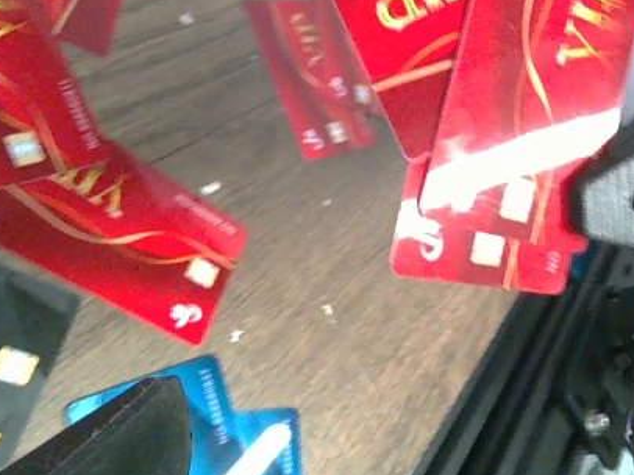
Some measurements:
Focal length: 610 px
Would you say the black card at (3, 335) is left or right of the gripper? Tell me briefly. left
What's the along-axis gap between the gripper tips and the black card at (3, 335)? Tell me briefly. Looks like 74 mm.
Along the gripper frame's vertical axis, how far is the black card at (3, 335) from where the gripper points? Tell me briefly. Move 45 mm down.
